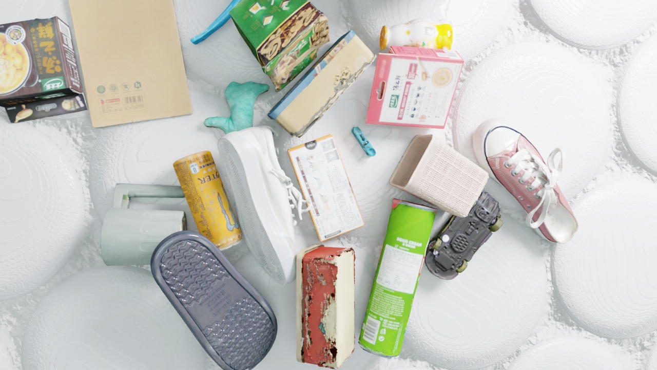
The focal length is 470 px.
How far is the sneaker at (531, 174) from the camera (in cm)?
73.9
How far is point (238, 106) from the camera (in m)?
0.695
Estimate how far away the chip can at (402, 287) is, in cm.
73.2
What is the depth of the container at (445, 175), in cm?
72.2
